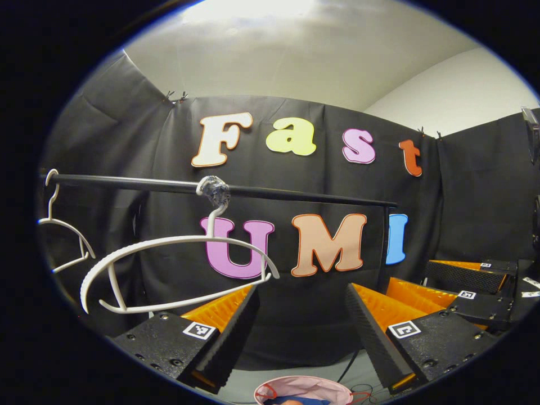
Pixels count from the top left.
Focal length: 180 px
The spot at pixel (177, 119) has a depth from the camera of 78.8 centimetres.
Depth comparison of the spot at pixel (401, 320) and the spot at pixel (318, 143): the farther is the spot at pixel (318, 143).
The spot at pixel (325, 240) has a depth from the camera of 64.8 centimetres.
In camera coordinates, the spot at pixel (332, 240) has a depth of 64.9 centimetres.
The spot at pixel (185, 120) lies at roughly 79.2 centimetres from the camera.
In camera coordinates, the spot at pixel (440, 227) has a depth of 60.4 centimetres.
The spot at pixel (325, 240) lies at a distance from the spot at pixel (440, 227) of about 65.1 centimetres.
The direct distance between the spot at pixel (332, 240) and the spot at pixel (177, 119) works out to 102.3 centimetres.
